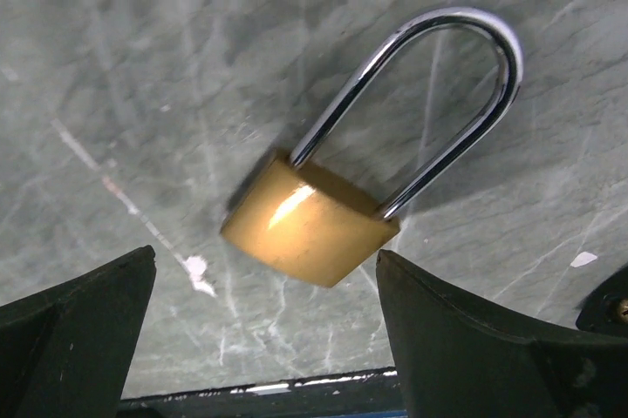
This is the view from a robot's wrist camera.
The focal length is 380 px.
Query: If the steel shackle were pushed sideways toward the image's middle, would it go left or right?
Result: left
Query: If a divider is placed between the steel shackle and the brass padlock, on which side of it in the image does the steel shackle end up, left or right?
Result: right
